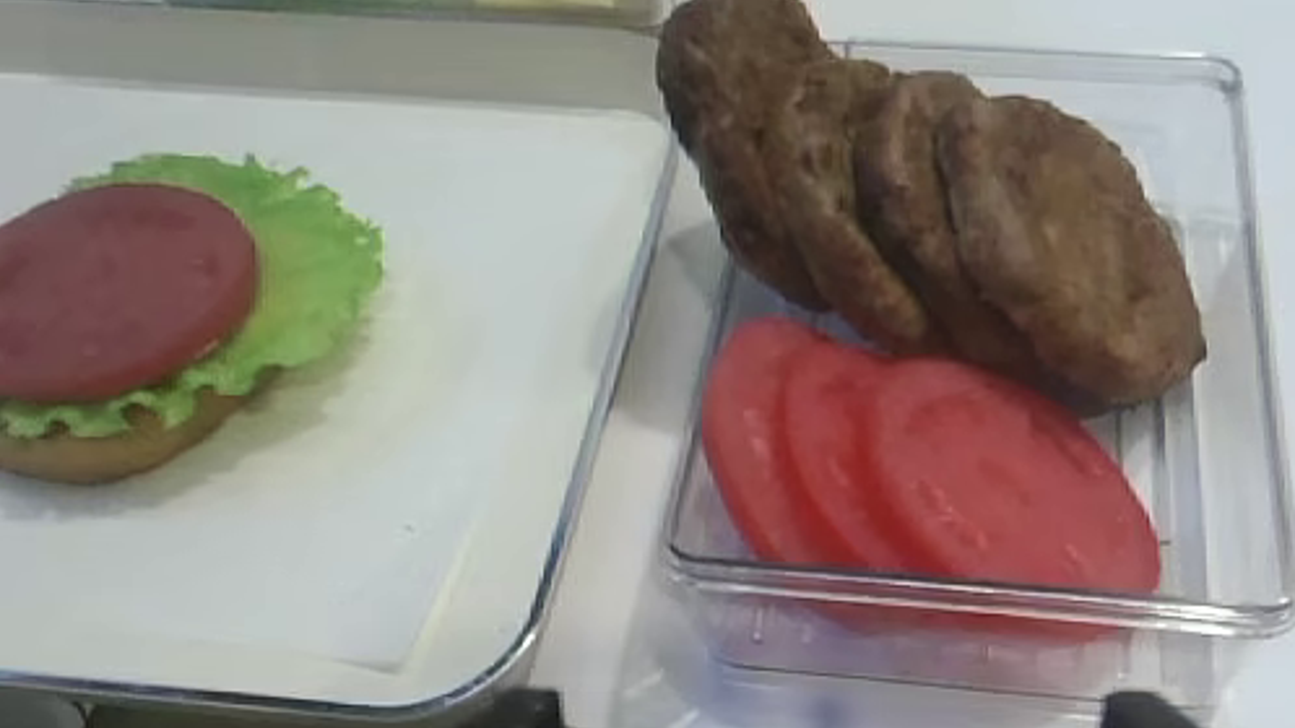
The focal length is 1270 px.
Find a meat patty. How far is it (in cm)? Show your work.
Pixel: (1062, 237)
Edge pixels: (981, 100), (1151, 395)
Span in pixels = √((1151 − 981)² + (395 − 100)²) = 340 px
True span ≈ 8.9 cm
Depth = focal length × true span / span in pixels = 1270 × 8.9 / 340 = 33.2 cm
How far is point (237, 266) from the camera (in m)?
0.345
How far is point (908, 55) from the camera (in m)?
0.450
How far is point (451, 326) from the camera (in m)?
0.373
